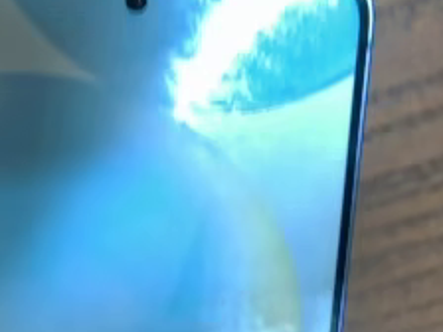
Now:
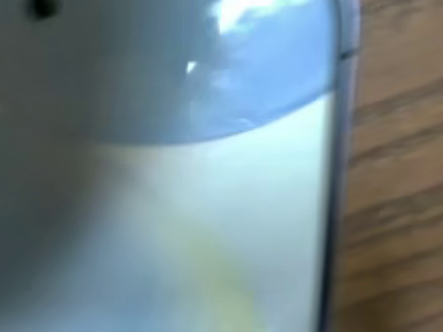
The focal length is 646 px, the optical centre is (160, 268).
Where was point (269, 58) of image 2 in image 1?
[307, 47]
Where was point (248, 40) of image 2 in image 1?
[291, 31]
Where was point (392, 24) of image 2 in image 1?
[402, 25]
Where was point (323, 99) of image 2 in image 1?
[347, 80]
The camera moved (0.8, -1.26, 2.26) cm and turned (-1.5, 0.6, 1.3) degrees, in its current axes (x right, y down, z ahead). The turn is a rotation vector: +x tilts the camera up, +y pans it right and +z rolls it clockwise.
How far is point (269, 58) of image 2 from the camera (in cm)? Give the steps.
Same point in image 1: (307, 47)
Lens distortion: small
With the camera's turn undone = (307, 47) rotated by (1.5, -0.6, -1.3) degrees = (296, 25)
Parallax in y = 25 - 58 = -33 px
Pixels from centre = 25 - 268 = -243 px
Depth = (focal length * move down - pixels from centre * move ahead) / parallax = (646 * (-1.26) - (-243) * 2.26) / (-33) = (-813.96 - (-549.18)) / (-33) = -264.78 / (-33) = 8.0 cm
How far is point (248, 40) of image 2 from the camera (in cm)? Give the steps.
Same point in image 1: (291, 31)
Lens distortion: small
With the camera's turn undone = (291, 31) rotated by (1.5, -0.6, -1.3) degrees = (280, 9)
Parallax in x = 280 - 248 = 32 px
Pixels from centre = 280 - 160 = 120 px
Depth = (focal length * move right - pixels from centre * move ahead) / parallax = (646 * 0.8 - 120 * 2.26) / 32 = (516.8 - 271.2) / 32 = 245.6 / 32 = 7.7 cm
